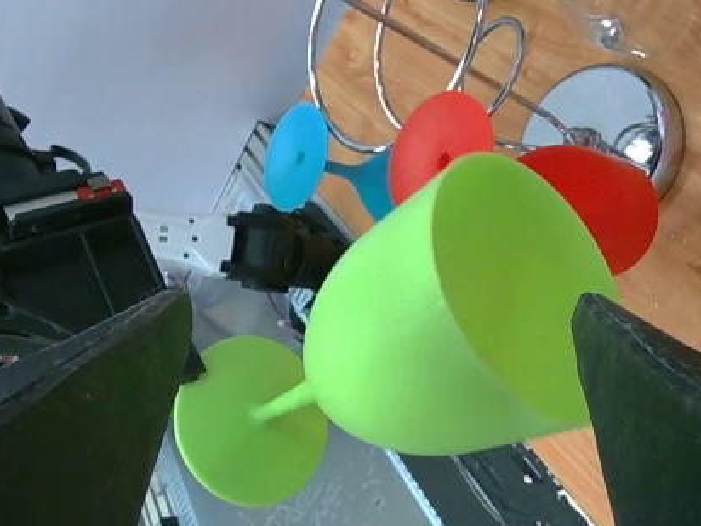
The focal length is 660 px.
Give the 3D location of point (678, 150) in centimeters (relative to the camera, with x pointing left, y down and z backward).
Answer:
(-25.1, -8.6, -48.1)

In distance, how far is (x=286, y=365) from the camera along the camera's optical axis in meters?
0.311

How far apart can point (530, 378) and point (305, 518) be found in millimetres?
658

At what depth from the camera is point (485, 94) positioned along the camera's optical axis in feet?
2.144

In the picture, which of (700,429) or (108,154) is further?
(108,154)

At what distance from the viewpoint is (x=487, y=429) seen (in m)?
0.176

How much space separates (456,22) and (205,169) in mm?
464

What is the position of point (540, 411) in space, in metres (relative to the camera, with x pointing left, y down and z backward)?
(-0.046, 0.036, -0.160)

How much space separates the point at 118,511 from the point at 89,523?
11 millimetres

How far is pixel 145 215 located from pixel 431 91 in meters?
0.325

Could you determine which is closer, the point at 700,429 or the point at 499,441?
the point at 700,429

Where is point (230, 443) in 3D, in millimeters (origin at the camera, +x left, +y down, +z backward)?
(49, 74, -282)

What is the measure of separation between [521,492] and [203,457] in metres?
0.361

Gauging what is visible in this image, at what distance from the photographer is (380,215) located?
1.662 ft

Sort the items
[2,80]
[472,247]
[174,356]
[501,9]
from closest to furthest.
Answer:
[174,356], [472,247], [501,9], [2,80]

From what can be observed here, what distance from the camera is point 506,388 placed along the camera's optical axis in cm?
15.8

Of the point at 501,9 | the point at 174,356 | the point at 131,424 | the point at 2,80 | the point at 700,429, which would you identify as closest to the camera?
the point at 700,429

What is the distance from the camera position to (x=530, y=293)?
0.179 meters

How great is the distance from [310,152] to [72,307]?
0.204 metres

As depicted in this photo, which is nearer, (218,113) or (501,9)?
(501,9)

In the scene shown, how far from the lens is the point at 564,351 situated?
17.6cm

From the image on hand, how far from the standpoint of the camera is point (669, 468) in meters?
0.094

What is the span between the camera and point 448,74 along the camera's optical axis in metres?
0.697
